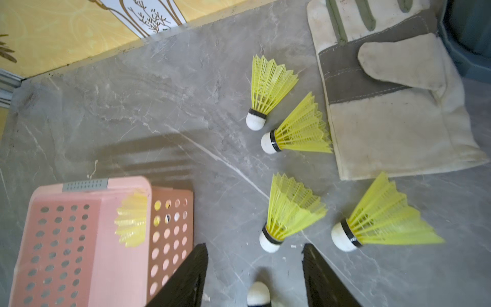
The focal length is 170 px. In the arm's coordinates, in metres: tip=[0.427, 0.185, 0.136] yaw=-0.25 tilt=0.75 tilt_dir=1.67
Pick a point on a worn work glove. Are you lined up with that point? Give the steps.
Worn work glove: at (385, 106)
Where the gripper would land if it went straight down: (278, 228)
Gap right in the picture: about 0.122 m
Gap up in the picture: about 0.127 m
Picture right, in the arm's axes = (cos(yaw), sin(yaw)) = (cos(-0.25), sin(-0.25)) = (0.969, -0.247)
Picture up, in the arm's axes = (-sin(yaw), cos(yaw)) = (0.247, 0.969)
Move = gap right * picture right + gap up * picture up = 0.122 * (0.969, -0.247) + 0.127 * (0.247, 0.969) = (0.150, 0.093) m
New position = tip + move = (0.427, 0.185) + (0.150, 0.093) = (0.577, 0.278) m
Distance to move = sqrt(0.150^2 + 0.093^2) = 0.176 m
Lined up (within 0.02 m)? 0.176 >= 0.02, so no
